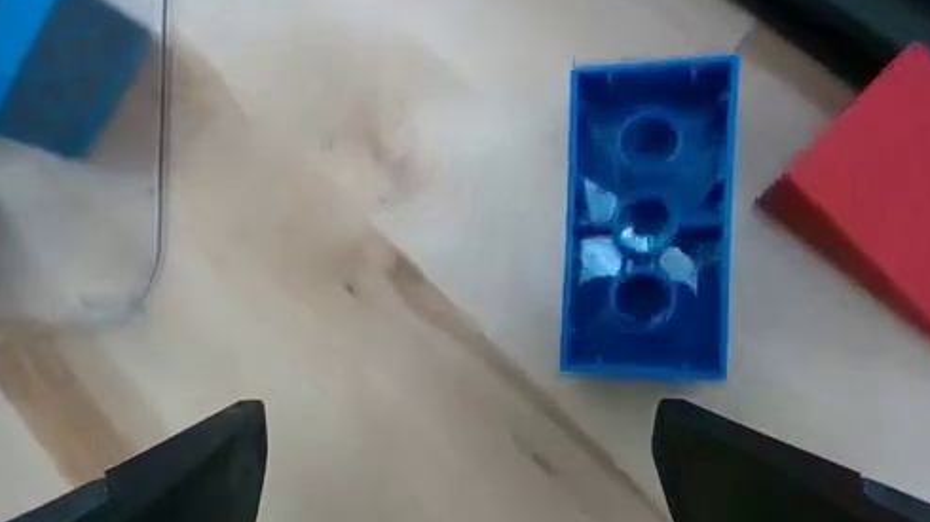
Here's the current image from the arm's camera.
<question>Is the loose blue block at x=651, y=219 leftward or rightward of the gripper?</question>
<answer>right</answer>
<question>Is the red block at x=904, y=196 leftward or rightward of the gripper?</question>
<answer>right</answer>
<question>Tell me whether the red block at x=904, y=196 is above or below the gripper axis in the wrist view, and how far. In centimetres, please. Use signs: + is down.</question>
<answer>-3.8</answer>
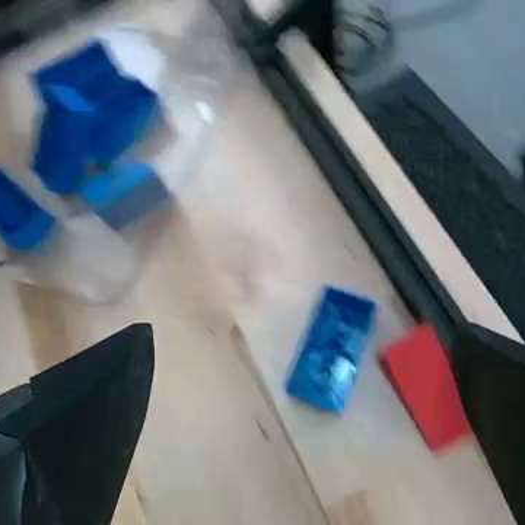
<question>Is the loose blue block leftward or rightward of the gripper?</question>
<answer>right</answer>
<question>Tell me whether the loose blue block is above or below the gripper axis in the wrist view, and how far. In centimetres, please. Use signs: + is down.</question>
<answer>+7.8</answer>
